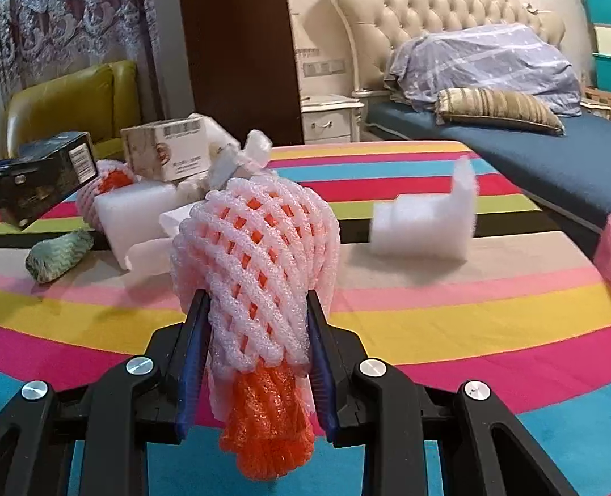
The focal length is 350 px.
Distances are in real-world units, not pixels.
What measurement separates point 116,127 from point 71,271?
147.2 cm

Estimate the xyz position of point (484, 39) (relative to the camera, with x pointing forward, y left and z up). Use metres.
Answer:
(1.461, -1.014, 1.070)

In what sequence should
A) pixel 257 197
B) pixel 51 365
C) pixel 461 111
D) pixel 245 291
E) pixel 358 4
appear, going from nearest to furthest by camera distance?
pixel 245 291, pixel 257 197, pixel 51 365, pixel 461 111, pixel 358 4

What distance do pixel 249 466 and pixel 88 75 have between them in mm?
1859

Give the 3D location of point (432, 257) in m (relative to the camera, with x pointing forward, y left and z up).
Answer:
(0.263, -0.100, -0.008)

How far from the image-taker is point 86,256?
12.00 inches

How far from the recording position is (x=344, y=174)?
445 mm

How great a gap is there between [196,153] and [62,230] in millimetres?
227

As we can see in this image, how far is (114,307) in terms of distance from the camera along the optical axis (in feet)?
0.77

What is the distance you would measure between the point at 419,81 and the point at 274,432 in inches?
69.27

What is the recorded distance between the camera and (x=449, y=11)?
1714mm

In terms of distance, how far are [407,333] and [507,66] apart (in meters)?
1.89

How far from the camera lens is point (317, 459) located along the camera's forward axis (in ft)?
0.45

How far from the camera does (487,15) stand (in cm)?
174.8

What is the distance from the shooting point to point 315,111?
5.357ft

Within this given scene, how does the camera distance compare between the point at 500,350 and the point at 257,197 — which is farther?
the point at 500,350

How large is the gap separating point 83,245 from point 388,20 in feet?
6.77

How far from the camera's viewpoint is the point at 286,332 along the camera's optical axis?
92 mm

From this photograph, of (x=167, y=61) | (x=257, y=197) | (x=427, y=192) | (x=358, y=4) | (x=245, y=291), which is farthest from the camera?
(x=358, y=4)

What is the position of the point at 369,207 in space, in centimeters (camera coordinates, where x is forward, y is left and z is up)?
(35.4, -6.6, 4.0)

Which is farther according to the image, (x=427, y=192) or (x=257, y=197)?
(x=427, y=192)

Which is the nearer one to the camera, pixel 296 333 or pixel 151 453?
pixel 296 333

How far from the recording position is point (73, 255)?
11.17 inches
